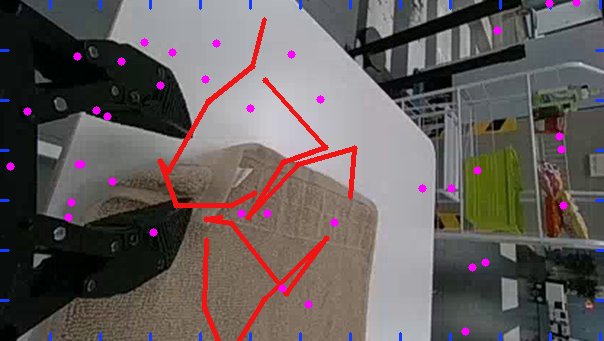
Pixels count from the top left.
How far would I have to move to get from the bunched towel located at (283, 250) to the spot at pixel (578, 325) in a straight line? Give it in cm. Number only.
1325.8
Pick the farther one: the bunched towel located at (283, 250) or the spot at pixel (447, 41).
spot at pixel (447, 41)
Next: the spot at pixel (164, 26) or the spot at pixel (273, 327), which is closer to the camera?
spot at pixel (164, 26)
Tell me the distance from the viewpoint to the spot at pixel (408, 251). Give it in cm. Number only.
52.3
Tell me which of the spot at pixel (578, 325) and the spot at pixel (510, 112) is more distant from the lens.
spot at pixel (578, 325)
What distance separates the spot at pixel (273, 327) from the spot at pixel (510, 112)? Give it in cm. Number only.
188.7
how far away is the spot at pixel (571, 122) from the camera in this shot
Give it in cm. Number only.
179.3
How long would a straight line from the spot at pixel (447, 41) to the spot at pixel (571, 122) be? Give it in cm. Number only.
256.1
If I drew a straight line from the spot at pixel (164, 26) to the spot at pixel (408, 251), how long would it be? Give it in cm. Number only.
47.1
